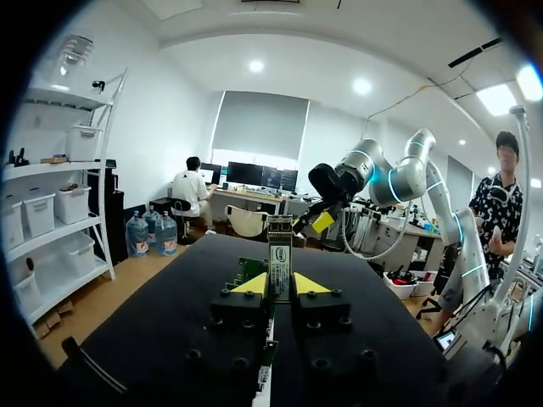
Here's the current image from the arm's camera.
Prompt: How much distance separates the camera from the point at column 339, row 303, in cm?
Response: From where the picture was taken, the point at column 339, row 303 is about 7 centimeters away.

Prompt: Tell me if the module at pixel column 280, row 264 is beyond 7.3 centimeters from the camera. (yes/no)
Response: Yes

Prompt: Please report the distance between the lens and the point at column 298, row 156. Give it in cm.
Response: The range from the camera to the point at column 298, row 156 is 298 centimeters.

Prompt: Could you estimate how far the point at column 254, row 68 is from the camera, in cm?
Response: From where the picture was taken, the point at column 254, row 68 is about 201 centimeters away.

